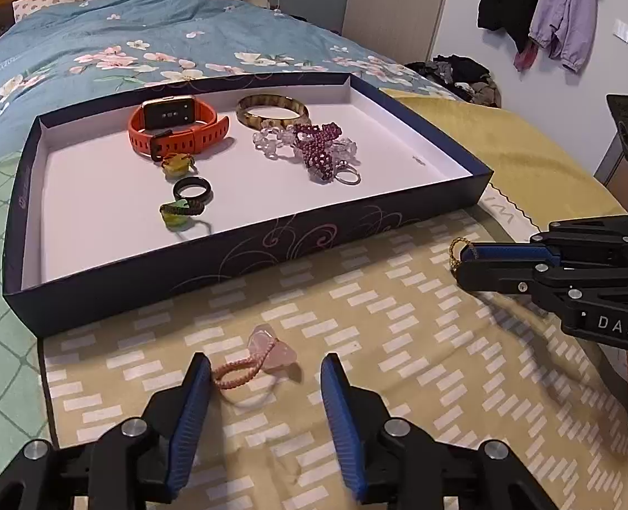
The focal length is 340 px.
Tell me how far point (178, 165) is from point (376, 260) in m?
0.13

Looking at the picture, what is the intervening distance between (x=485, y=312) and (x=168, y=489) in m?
0.17

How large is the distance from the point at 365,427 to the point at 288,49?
3.278ft

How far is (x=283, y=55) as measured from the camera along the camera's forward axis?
805 millimetres

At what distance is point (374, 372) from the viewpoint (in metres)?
0.14

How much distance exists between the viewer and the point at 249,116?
252mm

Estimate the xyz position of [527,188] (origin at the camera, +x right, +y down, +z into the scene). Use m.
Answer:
(0.225, -0.071, 0.302)

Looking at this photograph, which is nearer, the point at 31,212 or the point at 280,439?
the point at 280,439

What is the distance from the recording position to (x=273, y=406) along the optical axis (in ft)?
0.39

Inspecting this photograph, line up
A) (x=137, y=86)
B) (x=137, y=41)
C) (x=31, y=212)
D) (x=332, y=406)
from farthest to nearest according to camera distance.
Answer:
(x=137, y=41), (x=137, y=86), (x=31, y=212), (x=332, y=406)

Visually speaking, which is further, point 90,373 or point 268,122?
point 268,122

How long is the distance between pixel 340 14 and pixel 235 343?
285.6 cm

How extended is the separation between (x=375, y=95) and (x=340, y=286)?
228mm

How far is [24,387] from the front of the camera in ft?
0.30

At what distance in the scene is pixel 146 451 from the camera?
0.06 meters

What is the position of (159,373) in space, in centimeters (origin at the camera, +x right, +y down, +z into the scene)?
(-5.9, 4.6, 11.6)

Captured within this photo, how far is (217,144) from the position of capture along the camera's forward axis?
0.23 meters

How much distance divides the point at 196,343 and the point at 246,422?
0.127 ft

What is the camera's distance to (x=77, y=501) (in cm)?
7.1

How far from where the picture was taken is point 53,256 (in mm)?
139

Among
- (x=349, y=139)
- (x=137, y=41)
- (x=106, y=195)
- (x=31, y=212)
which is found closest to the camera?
(x=31, y=212)

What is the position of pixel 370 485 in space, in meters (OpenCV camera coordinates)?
(0.014, 0.050, 0.062)

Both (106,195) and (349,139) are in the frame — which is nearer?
(106,195)
